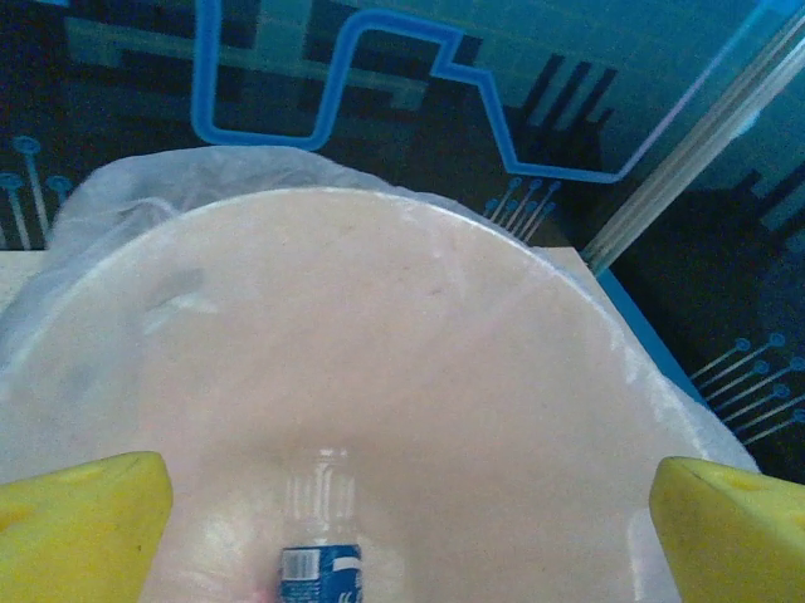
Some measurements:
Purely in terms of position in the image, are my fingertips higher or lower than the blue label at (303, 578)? higher
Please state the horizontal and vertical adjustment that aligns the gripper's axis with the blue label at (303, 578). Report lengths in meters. left by 0.072 meters and down by 0.248 meters
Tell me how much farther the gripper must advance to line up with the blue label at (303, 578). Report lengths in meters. 0.141 meters
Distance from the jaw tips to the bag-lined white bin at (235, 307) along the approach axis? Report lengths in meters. 0.155 meters
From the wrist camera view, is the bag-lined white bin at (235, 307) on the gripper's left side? yes
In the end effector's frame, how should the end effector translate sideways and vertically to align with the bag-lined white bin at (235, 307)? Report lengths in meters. left by 0.090 meters and down by 0.045 meters
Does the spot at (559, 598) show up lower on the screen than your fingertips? yes
